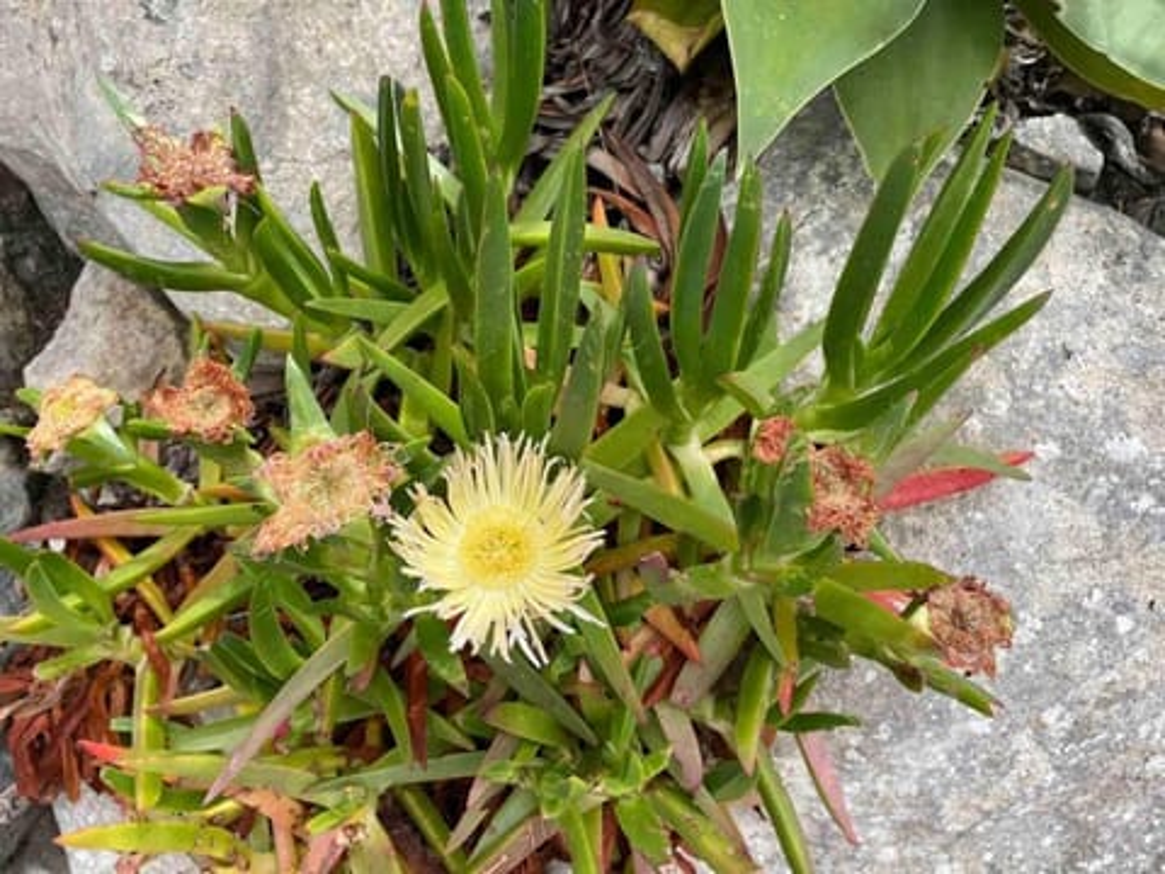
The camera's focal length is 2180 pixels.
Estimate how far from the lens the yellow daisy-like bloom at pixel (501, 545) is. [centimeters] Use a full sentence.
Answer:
The yellow daisy-like bloom at pixel (501, 545) has a depth from the camera of 82.3 cm.
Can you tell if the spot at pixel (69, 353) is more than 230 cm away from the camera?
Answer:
No.
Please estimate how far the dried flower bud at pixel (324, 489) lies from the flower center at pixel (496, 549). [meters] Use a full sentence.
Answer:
The dried flower bud at pixel (324, 489) and the flower center at pixel (496, 549) are 0.085 m apart.
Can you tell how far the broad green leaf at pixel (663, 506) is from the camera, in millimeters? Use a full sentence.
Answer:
The broad green leaf at pixel (663, 506) lies at roughly 856 mm from the camera.
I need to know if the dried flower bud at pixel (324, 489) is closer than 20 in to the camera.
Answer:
No.
